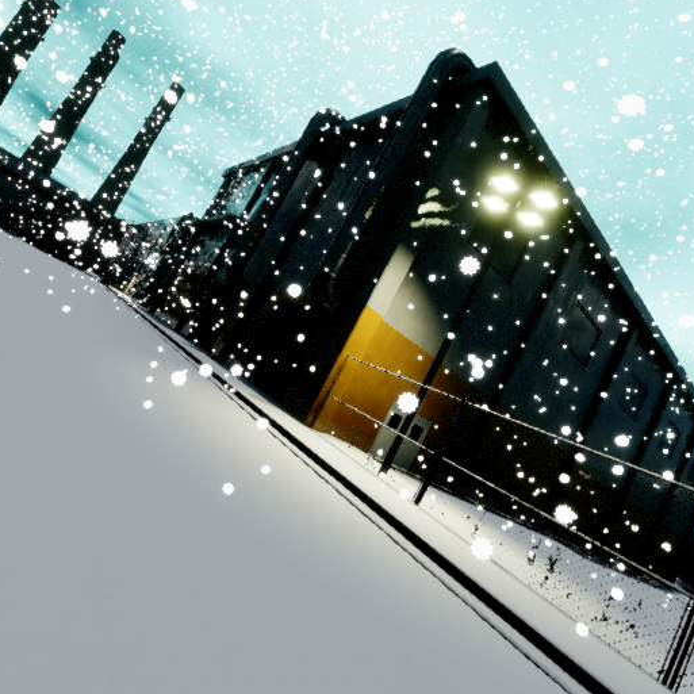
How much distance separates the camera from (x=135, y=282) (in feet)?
170

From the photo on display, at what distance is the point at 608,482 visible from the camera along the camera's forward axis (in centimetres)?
3253

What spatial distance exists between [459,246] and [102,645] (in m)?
18.7

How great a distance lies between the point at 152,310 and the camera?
39877 mm

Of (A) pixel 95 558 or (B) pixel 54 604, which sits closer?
(B) pixel 54 604

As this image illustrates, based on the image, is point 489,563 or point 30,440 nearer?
point 30,440

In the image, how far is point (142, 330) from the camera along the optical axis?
21873 mm

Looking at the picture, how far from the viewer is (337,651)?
353 centimetres

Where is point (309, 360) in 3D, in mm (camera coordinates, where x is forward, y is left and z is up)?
(18133, 1590, -543)

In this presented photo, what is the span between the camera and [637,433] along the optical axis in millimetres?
33858

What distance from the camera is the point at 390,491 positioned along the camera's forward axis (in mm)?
11126

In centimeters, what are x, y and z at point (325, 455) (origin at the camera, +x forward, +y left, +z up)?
(1144, 57, -283)

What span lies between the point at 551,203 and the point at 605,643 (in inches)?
438

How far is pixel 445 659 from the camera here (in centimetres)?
441

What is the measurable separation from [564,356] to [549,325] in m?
2.80

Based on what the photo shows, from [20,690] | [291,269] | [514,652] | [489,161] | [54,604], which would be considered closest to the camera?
[20,690]

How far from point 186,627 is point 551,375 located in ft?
84.5

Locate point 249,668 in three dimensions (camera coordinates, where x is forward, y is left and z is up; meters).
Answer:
(2.83, 0.63, -2.07)

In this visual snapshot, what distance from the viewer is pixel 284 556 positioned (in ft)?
15.6

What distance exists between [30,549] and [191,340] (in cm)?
2908

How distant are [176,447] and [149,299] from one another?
4012 cm

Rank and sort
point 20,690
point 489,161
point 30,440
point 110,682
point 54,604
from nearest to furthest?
1. point 20,690
2. point 110,682
3. point 54,604
4. point 30,440
5. point 489,161

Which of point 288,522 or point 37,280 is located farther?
point 37,280
